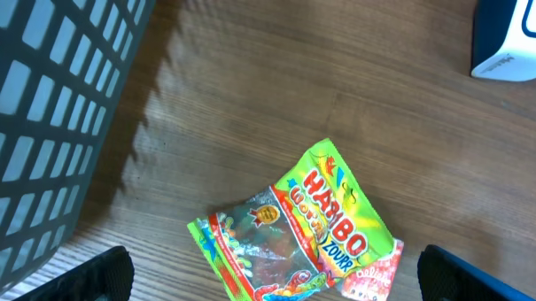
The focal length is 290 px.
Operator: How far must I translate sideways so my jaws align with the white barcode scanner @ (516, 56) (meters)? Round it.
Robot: Right: 0.26 meters
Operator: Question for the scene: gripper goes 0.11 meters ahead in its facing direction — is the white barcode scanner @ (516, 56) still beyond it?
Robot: Yes
